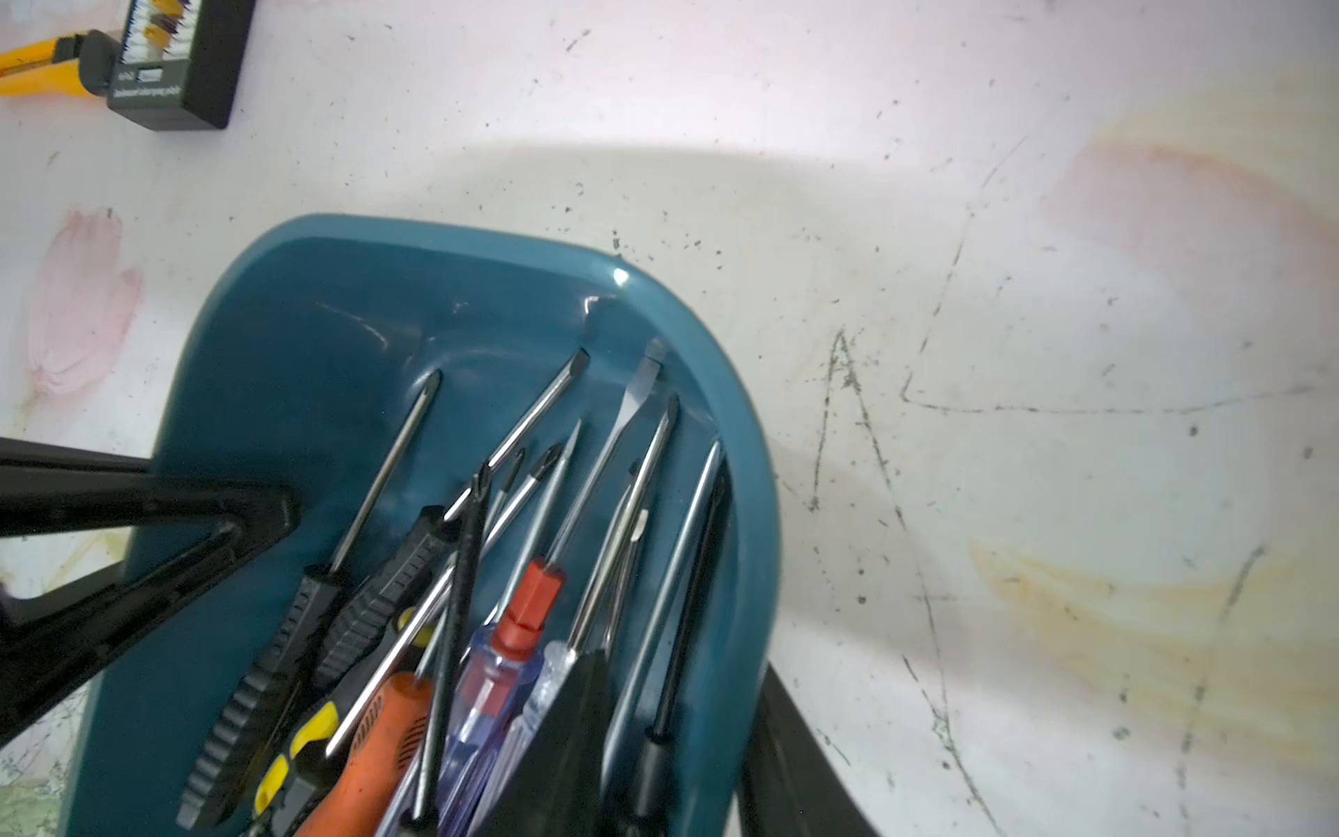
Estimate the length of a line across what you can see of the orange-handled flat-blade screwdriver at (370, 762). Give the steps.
Real size ≈ 1.7 cm
Edges: (350, 751), (399, 779)
Size in pixels = √((399 - 350)² + (779 - 751)²) = 56 px
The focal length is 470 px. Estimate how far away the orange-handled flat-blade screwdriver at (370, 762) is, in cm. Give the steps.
Distance = focal length × real size / size in pixels = 470 × 1.7 / 56 = 14.3 cm
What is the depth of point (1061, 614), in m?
0.115
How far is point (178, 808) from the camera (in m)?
0.147
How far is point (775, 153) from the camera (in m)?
0.149
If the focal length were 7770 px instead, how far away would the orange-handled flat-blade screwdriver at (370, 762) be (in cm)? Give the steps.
Distance = focal length × real size / size in pixels = 7770 × 1.7 / 56 = 235.9 cm
